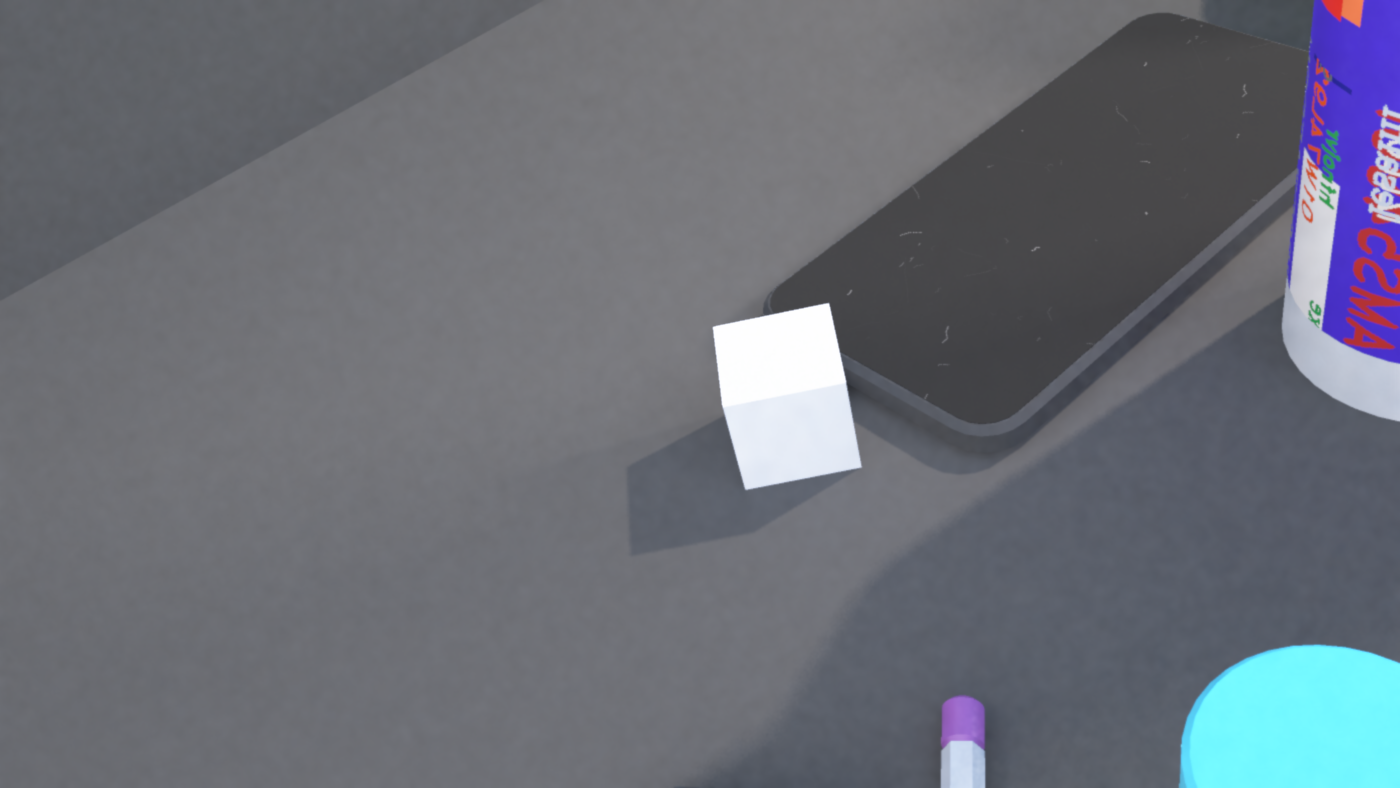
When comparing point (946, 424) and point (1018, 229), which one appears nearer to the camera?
point (946, 424)

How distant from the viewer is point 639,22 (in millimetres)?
456

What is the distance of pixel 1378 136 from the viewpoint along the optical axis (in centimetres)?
23.9

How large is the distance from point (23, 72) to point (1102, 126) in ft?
1.09

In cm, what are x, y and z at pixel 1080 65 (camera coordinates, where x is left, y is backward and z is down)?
(-10.1, -37.2, -8.7)

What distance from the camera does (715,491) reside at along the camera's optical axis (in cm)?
29.9

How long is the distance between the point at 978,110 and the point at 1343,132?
0.14 metres

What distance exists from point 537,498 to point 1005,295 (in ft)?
0.37

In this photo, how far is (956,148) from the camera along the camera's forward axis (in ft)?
1.22

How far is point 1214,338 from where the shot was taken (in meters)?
0.30

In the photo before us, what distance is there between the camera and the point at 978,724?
0.785ft

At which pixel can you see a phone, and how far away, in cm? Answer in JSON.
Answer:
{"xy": [1062, 229], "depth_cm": 32.5}

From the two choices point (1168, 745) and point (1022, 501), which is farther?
point (1022, 501)

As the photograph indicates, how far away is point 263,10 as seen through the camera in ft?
1.59

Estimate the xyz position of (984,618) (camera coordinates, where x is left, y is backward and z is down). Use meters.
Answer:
(-0.053, -0.262, 0.042)

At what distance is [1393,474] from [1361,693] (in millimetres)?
111

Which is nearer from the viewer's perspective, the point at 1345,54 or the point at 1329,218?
the point at 1345,54

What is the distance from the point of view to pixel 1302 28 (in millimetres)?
377
